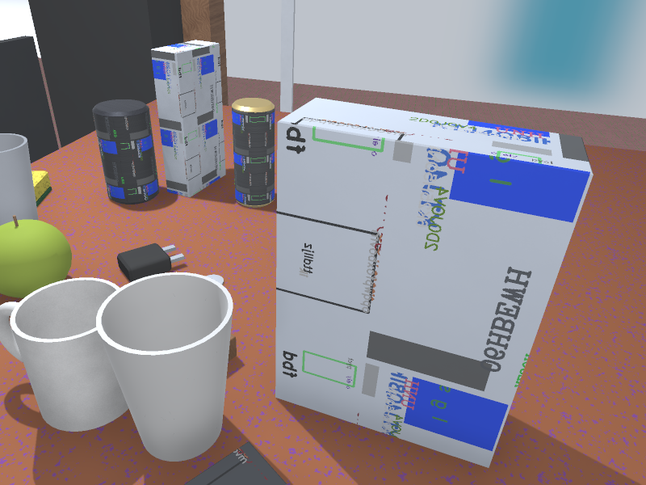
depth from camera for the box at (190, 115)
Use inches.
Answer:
~24.9 in
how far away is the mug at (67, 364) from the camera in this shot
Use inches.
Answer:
~12.4 in
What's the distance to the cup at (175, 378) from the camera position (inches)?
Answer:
~11.1 in
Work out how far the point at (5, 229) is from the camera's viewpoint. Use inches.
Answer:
~17.4 in
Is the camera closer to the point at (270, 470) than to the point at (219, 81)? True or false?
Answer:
True
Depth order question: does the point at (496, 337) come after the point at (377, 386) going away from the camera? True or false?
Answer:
False
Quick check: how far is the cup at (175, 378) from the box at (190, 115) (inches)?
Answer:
~17.0 in
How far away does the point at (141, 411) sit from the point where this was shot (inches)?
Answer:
~11.9 in
